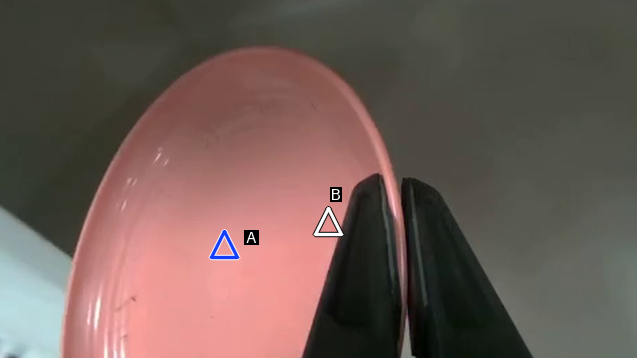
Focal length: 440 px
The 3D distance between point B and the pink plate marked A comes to five centimetres.
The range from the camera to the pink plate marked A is nineteen centimetres.
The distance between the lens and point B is sixteen centimetres.
